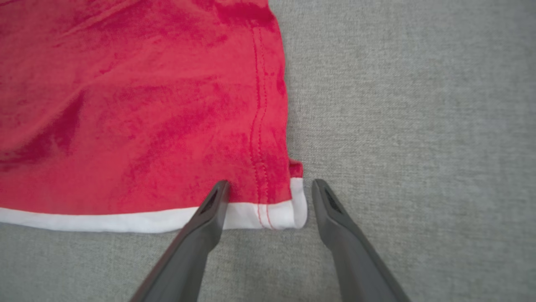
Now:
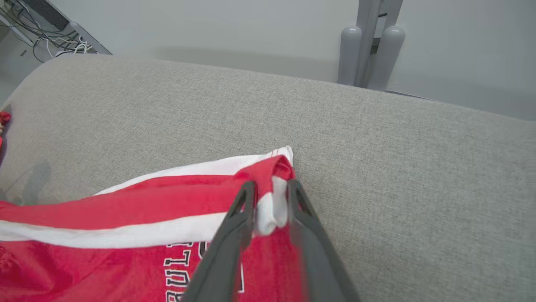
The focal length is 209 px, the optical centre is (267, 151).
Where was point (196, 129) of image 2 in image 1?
out of view
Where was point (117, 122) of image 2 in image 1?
out of view
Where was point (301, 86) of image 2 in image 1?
out of view
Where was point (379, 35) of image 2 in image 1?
out of view
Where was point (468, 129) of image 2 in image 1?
out of view
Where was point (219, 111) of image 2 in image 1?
out of view
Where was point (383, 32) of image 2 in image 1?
out of view
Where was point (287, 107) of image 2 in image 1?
out of view
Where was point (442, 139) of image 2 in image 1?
out of view
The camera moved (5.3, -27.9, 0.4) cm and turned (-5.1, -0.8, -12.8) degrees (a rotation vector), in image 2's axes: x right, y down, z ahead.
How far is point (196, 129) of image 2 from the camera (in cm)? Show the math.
Match in image 1: out of view, so can't triangulate
Depth by eye ≈ 24.1 cm
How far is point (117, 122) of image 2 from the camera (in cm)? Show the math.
Match in image 1: out of view, so can't triangulate
Depth by eye ≈ 26.5 cm
